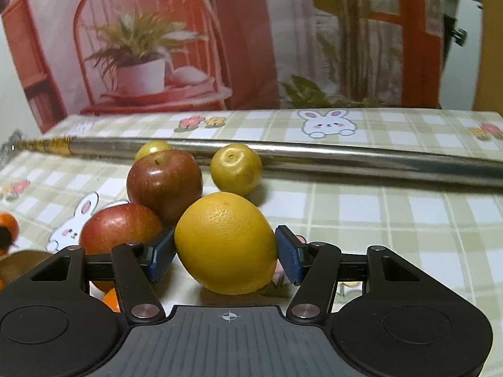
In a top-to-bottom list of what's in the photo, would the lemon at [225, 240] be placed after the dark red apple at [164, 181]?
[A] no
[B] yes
B
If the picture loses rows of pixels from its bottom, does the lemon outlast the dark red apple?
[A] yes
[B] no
B
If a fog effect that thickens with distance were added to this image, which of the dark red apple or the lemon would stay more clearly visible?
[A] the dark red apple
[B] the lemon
B
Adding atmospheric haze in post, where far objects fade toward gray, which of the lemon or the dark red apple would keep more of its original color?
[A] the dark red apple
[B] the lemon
B
